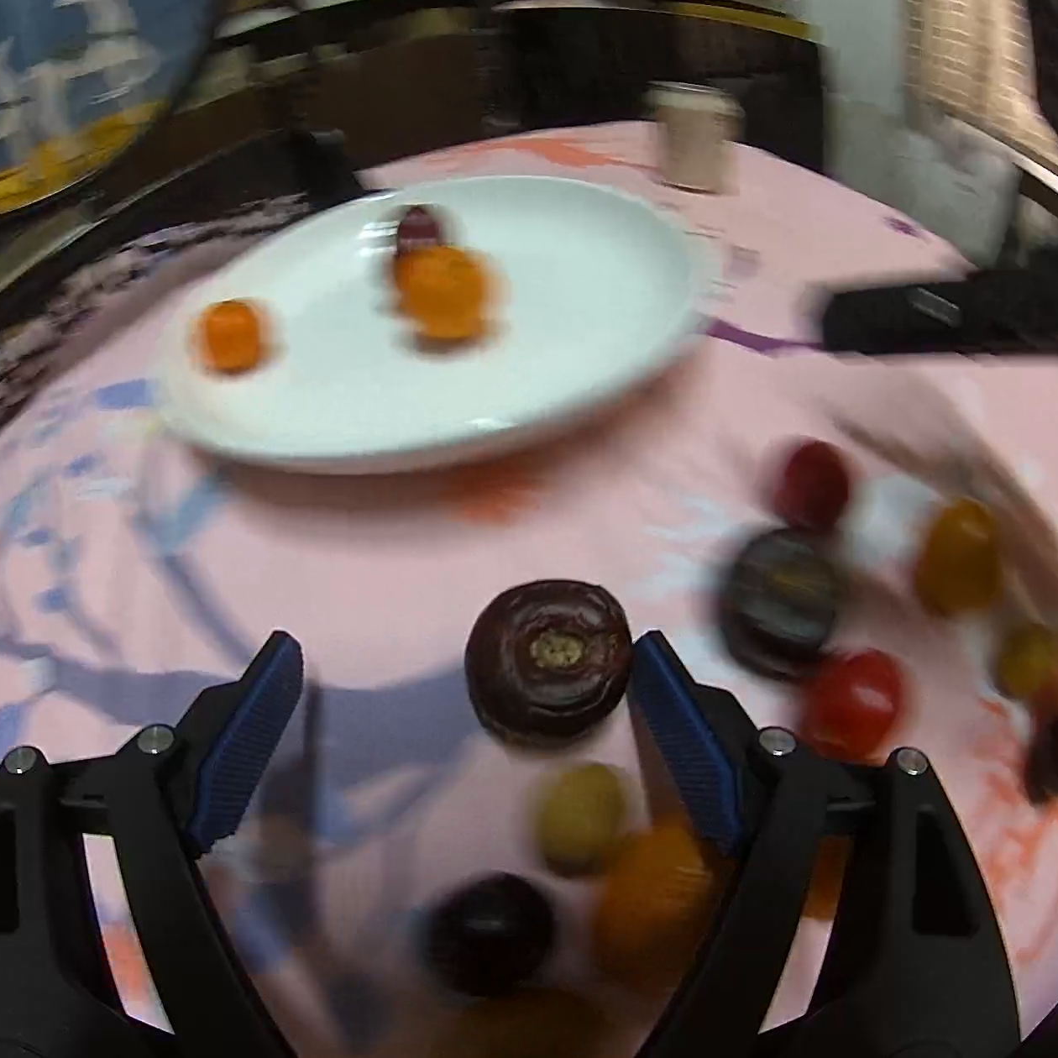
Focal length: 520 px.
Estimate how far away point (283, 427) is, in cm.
19.1
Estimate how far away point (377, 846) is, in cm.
10.4
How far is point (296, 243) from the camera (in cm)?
28.1
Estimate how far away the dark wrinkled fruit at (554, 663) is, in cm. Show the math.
True size ≈ 3.8 cm
Edges: (465, 663), (631, 663)
Size in pixels = 631 − 465 = 166 px
Depth = focal length × true size / size in pixels = 520 × 3.8 / 166 = 11.9 cm
